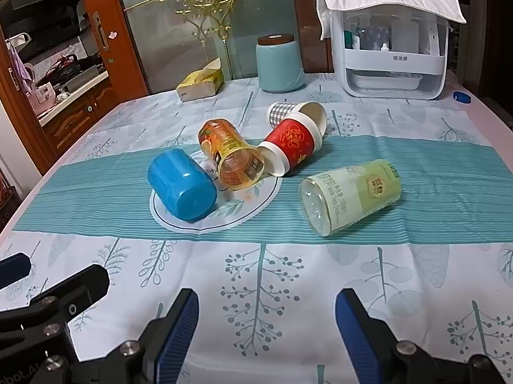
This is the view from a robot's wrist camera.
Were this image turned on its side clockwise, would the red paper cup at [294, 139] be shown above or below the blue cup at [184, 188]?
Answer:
below
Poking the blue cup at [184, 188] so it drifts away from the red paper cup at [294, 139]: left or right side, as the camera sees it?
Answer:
right
